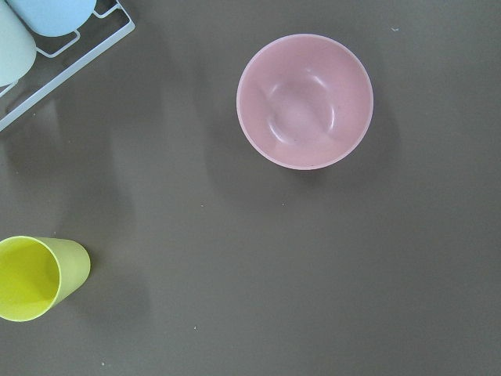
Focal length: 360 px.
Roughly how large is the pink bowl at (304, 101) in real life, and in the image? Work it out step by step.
Physical size ≈ 13.4 cm
Edge pixels: (236, 101), (373, 101)
Size in pixels = 373 − 236 = 137 px
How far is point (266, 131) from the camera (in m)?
0.402
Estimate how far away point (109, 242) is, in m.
0.407
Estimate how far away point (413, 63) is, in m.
0.416
